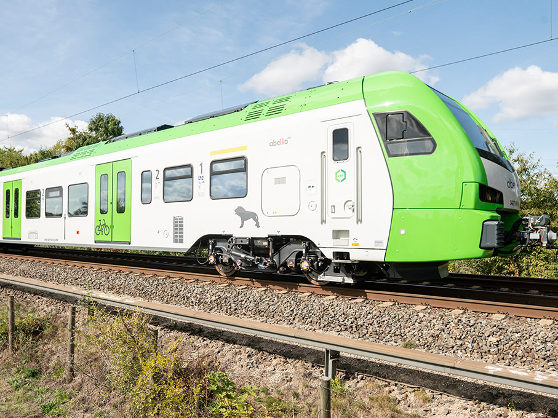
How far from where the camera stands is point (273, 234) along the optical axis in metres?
7.88

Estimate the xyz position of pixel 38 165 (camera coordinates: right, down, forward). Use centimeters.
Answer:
(-858, -157, 1503)

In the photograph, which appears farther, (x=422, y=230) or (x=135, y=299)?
(x=135, y=299)

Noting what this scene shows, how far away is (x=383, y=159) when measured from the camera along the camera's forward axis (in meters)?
6.56

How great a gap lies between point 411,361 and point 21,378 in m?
6.26

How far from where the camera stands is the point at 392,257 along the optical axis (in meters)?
6.50

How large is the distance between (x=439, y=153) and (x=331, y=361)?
3.43 metres

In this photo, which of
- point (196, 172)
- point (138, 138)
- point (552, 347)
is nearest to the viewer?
point (552, 347)

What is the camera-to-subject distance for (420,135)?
249 inches

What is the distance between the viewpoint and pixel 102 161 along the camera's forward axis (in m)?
11.9

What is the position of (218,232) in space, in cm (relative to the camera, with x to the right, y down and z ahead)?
(-126, 49, 877)

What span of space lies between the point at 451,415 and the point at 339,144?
14.3 ft

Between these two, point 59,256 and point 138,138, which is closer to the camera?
point 138,138

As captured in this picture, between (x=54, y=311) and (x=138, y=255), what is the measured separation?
574 centimetres

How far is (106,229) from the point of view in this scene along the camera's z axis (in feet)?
38.1

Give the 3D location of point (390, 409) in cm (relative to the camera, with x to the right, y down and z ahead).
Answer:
(115, 205, 429)

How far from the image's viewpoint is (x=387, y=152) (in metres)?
6.53

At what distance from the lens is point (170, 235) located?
385 inches

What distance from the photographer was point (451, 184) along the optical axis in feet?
19.8

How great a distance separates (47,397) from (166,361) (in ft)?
8.04

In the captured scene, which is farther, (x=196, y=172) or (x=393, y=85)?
(x=196, y=172)

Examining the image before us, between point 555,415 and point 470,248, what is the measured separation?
8.15ft

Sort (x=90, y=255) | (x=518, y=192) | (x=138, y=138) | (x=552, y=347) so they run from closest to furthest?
(x=552, y=347) < (x=518, y=192) < (x=138, y=138) < (x=90, y=255)
